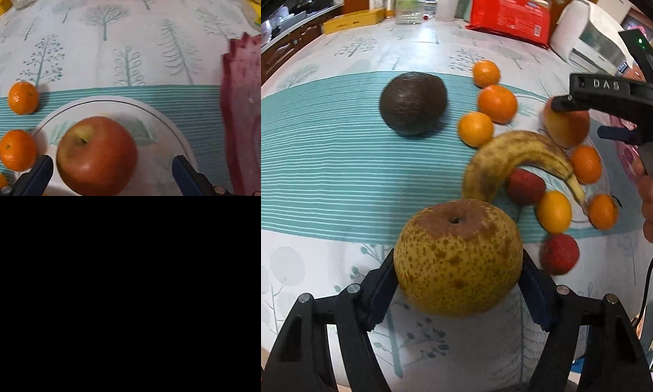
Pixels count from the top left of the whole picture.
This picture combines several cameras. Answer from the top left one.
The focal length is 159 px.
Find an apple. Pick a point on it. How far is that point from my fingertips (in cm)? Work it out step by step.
Where the fingertips would meet: at (113, 155), depth: about 12.9 cm
Apple: at (97, 156), depth: about 10.6 cm
Ahead = object depth - fingertip depth = 10.6 - 12.9 = -2.3 cm
Right of the fingertips: about -1.2 cm
Down from the fingertips: about -0.6 cm
Total distance = sqrt(ahead^2 + right^2 + down^2) = sqrt((-2.3)^2 + (-1.2)^2 + (-0.6)^2) = 2.7 cm
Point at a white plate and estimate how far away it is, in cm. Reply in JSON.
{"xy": [174, 141], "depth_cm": 15.6}
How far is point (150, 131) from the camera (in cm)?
16.4
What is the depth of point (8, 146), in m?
0.14
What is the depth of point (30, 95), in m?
0.17
